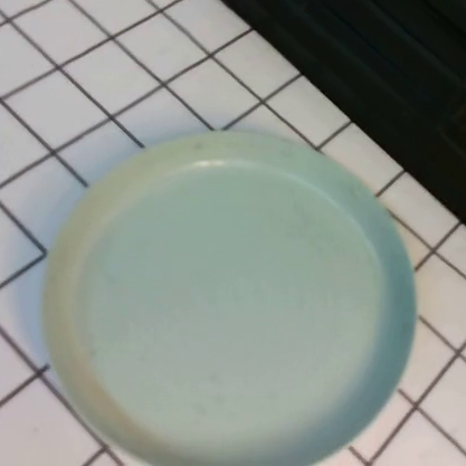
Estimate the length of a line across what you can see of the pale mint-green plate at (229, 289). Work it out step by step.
True size ≈ 19.4 cm
Edge pixels: (44, 298), (414, 298)
Apparent size = 414 - 44 = 370 px
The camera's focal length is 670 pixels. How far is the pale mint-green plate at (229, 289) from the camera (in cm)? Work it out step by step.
Distance = focal length * true size / apparent size = 670 * 19.4 / 370 = 35.1 cm
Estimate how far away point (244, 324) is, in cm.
36.0
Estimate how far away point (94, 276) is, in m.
0.354
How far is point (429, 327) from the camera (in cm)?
38.6
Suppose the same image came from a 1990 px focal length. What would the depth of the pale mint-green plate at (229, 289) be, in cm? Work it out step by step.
Distance = focal length * true size / apparent size = 1990 * 19.4 / 370 = 104.3 cm
